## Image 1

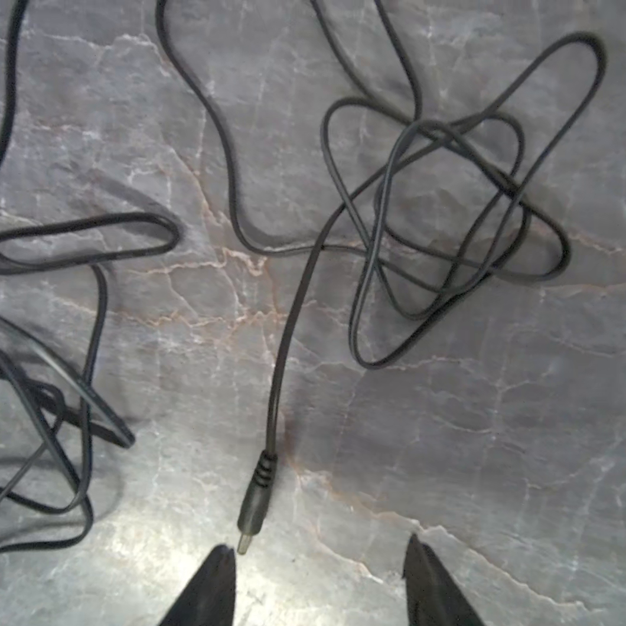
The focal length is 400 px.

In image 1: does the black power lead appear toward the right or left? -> Right.
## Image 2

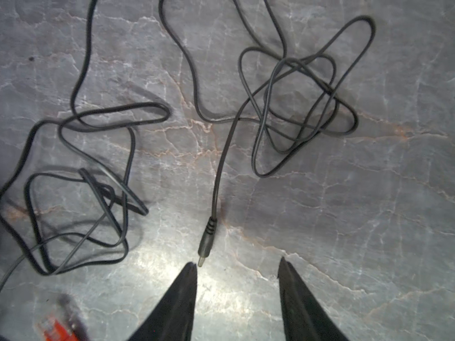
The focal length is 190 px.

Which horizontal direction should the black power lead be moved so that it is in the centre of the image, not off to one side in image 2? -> Left.
